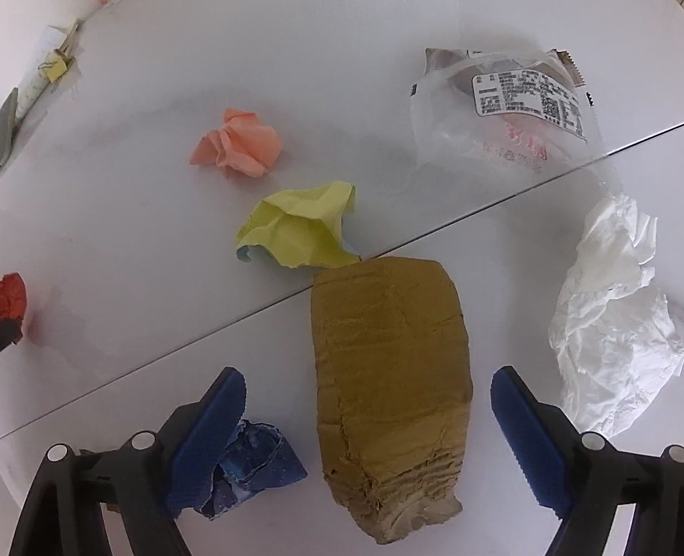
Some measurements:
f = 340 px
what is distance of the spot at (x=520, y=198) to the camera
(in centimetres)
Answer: 14.5 centimetres
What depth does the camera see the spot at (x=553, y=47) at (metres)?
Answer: 0.160 metres
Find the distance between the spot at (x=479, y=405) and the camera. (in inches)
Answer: 5.1 inches
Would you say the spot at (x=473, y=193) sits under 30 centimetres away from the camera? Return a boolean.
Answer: True
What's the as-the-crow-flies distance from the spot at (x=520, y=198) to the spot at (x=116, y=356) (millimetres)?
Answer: 248 millimetres
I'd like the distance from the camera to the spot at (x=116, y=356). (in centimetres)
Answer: 17.7 centimetres
